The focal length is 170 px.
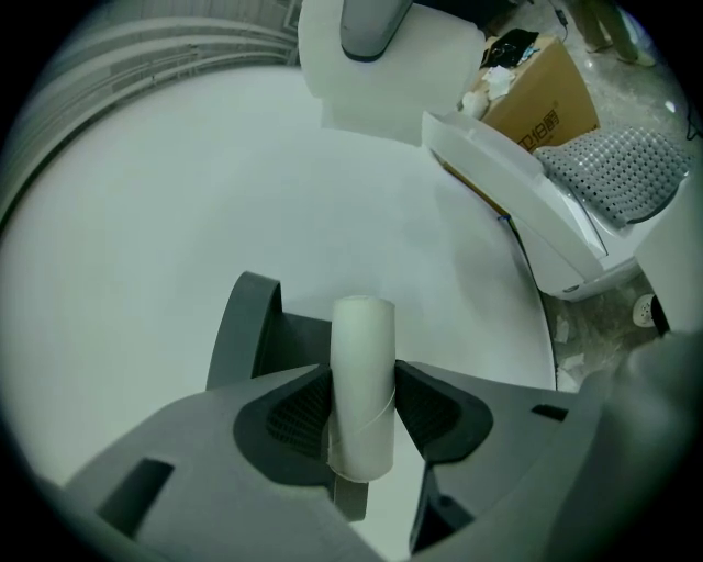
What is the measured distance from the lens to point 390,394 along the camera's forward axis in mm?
89

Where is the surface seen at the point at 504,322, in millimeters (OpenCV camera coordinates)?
(343, 97, 299)

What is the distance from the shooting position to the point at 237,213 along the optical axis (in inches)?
7.90

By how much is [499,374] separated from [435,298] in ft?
0.707

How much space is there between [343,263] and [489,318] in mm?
318

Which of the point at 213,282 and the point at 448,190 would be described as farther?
the point at 448,190

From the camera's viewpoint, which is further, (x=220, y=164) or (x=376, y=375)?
(x=220, y=164)

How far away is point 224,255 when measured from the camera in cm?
17.3

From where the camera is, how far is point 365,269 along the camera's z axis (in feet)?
0.776

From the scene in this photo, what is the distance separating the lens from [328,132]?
0.381m

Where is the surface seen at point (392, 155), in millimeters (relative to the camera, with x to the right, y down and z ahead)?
(108, -364, 410)

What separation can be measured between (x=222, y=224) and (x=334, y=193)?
0.624 ft

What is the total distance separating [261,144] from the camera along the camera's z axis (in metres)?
0.285

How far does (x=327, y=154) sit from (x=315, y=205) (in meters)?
0.186

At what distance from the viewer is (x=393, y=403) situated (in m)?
0.090

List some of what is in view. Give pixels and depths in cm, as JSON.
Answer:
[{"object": "old roll", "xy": [363, 363], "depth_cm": 8.8}]

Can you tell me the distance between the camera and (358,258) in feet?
0.789

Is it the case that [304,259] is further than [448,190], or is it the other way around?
[448,190]
